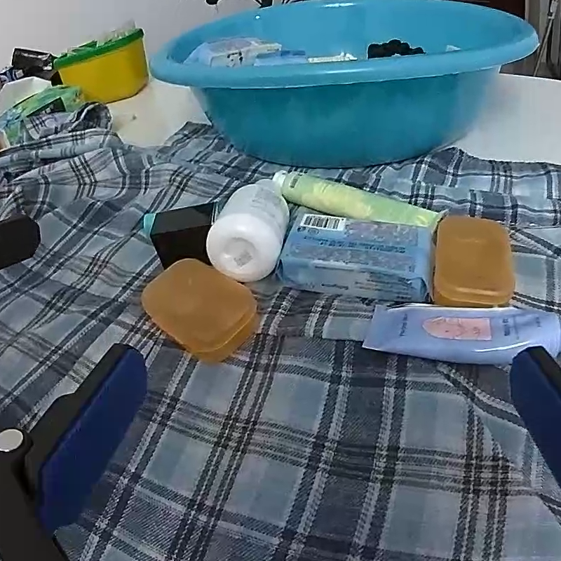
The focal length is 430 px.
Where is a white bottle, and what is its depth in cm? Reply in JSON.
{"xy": [247, 233], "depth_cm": 21.1}
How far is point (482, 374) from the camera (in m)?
0.177
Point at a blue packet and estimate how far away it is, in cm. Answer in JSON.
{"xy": [336, 256], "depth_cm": 21.5}
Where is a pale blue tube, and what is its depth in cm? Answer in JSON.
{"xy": [430, 332], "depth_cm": 18.5}
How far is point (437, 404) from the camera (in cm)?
16.0
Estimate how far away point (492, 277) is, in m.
0.202
